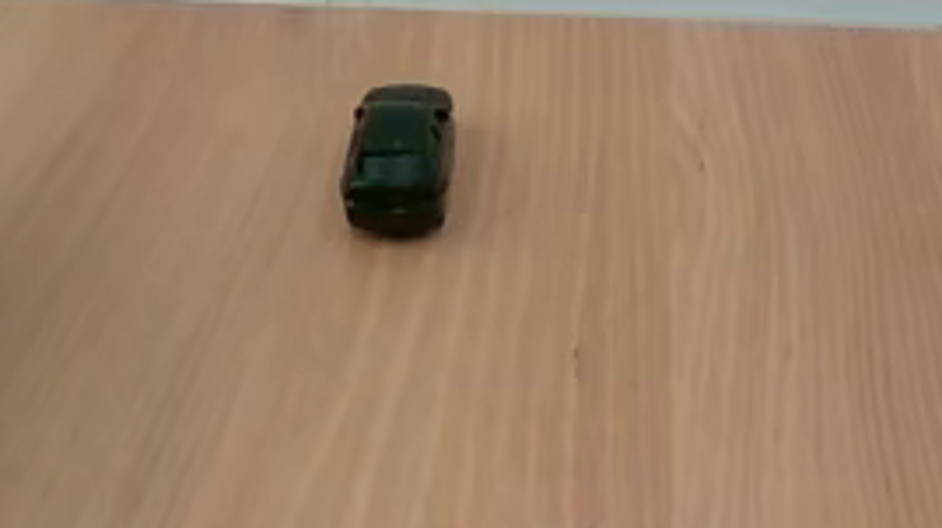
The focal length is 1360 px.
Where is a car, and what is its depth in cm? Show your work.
Pixel: (393, 155)
Endpoints: (344, 162), (449, 162)
Span in pixels = 449 - 344 = 105 px
Physical span ≈ 2.8 cm
Depth = focal length × physical span / span in pixels = 1360 × 2.8 / 105 = 36.3 cm
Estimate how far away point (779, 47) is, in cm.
47.5
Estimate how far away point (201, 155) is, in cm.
40.1
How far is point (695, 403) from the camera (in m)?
0.324
